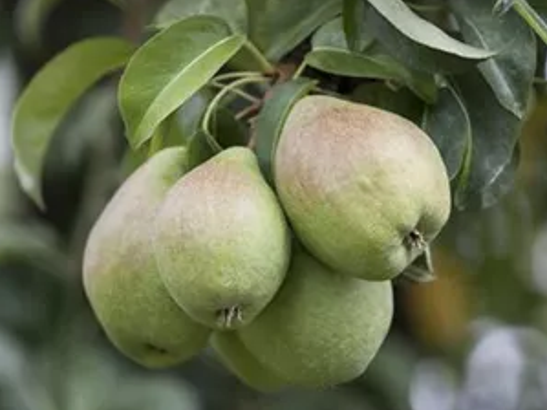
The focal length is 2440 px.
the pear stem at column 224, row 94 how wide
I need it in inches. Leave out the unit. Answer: 0.1
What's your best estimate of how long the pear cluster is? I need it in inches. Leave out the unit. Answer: 5.3
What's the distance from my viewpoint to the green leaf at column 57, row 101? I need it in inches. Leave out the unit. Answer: 41.5
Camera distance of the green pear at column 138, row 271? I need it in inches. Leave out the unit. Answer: 36.4
